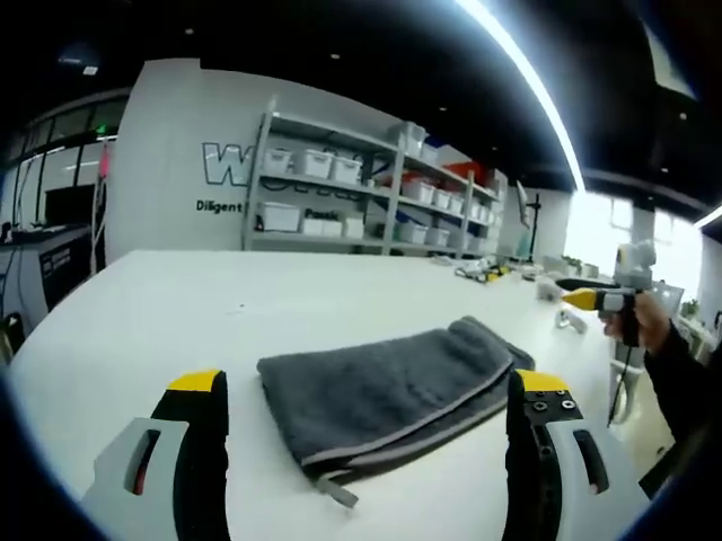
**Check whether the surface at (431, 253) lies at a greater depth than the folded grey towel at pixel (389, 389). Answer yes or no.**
yes

